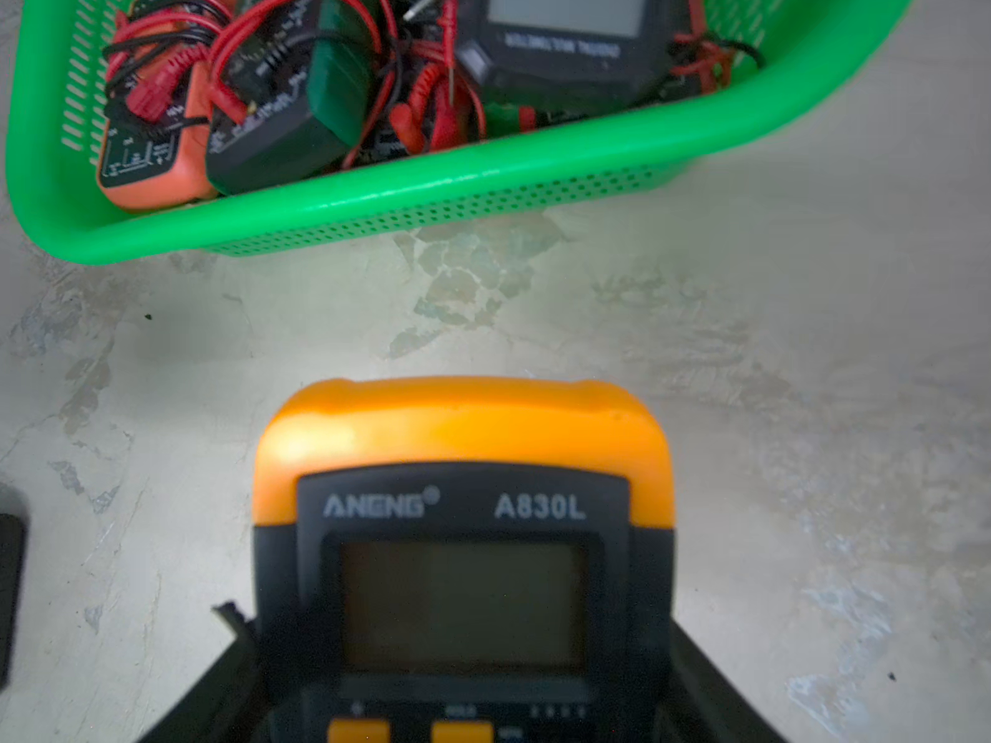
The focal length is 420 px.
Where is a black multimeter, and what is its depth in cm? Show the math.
Location: (558, 52)
Edges: (456, 53), (668, 53)
Apparent size = 668 - 456 = 212 px
Actual size ≈ 6.4 cm
Distance = focal length × actual size / apparent size = 420 × 6.4 / 212 = 12.7 cm
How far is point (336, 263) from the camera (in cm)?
27.1
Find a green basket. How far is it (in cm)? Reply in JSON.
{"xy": [816, 34], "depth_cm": 12.3}
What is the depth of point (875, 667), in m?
0.173
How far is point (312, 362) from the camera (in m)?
0.266
